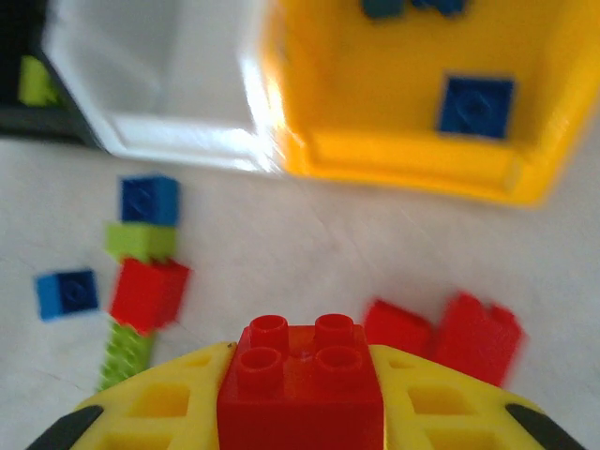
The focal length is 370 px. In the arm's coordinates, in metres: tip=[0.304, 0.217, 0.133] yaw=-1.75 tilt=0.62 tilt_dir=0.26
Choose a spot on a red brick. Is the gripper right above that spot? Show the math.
Red brick: at (301, 369)
Going straight down, the gripper lands at: (363, 306)
Gap right in the picture ≈ 0.005 m, after correcting for the viewing angle (in raw pixels, the point is left of the landing spot)
Gap up in the picture ≈ 0.004 m
Picture right, in the arm's axes = (cos(yaw), sin(yaw)) = (cos(-1.75), sin(-1.75)) = (-0.178, -0.984)
Picture up, in the arm's axes = (-sin(yaw), cos(yaw)) = (0.984, -0.178)
Move = gap right × picture right + gap up × picture up = 0.005 × (-0.178, -0.984) + 0.004 × (0.984, -0.178) = (0.003, -0.006) m
Target = tip + move = (0.304, 0.217) + (0.003, -0.006) = (0.307, 0.211) m
Distance to move = √(0.003² + (-0.006)²) = 0.007 m
Lined up (within 0.02 m)? 0.007 < 0.02, so yes
